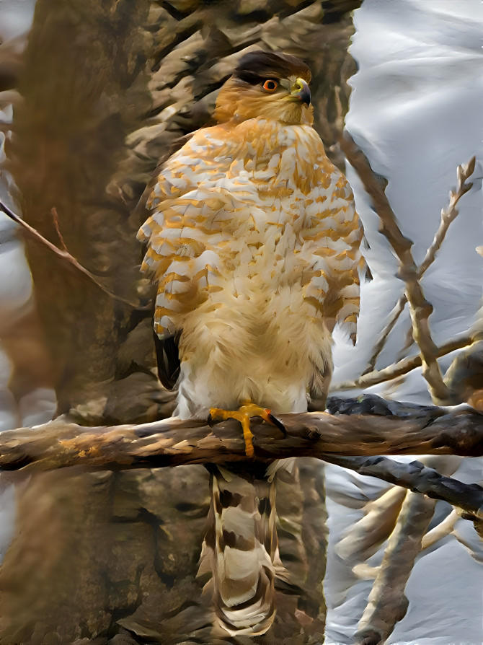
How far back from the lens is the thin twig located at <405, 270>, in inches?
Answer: Seen from the camera, the thin twig located at <405, 270> lies at a depth of 25.1 in.
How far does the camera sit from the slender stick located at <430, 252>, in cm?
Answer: The slender stick located at <430, 252> sits 63.4 cm from the camera.
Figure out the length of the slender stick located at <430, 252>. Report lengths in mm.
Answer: The longest measurement of the slender stick located at <430, 252> is around 170 mm.
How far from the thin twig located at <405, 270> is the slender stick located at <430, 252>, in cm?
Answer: The 3D distance between the slender stick located at <430, 252> and the thin twig located at <405, 270> comes to 2.1 cm.
